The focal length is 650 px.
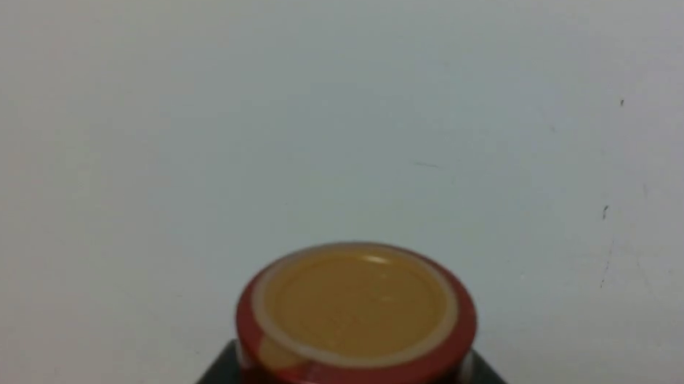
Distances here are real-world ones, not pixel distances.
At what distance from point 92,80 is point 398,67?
0.138 metres

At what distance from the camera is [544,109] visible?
0.919ft

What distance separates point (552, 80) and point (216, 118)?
14.6cm

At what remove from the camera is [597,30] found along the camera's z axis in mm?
262

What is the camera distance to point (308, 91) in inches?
11.38

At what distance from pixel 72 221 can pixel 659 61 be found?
285 millimetres

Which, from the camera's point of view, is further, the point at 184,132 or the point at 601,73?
the point at 184,132

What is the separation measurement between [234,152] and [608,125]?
165 millimetres

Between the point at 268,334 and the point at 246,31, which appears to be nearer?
the point at 268,334

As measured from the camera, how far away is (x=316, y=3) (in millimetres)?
270

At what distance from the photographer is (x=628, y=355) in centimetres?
33.7

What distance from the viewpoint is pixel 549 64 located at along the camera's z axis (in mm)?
271

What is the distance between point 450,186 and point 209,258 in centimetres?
13.1

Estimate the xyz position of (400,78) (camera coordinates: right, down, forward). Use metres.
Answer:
(0.025, -0.048, 0.282)

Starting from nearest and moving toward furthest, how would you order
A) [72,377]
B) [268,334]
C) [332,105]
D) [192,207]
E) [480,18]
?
[268,334] → [480,18] → [332,105] → [192,207] → [72,377]

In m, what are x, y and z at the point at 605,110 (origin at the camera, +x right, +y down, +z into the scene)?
(0.109, -0.034, 0.277)

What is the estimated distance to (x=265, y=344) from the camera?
90 millimetres

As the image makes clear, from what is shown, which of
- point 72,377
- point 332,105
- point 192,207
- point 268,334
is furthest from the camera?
point 72,377

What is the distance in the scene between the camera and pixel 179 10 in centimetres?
27.9

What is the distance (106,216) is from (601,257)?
246mm

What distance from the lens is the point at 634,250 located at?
12.10 inches

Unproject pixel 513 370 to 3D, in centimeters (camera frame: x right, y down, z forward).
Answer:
(9.3, 9.7, 35.1)
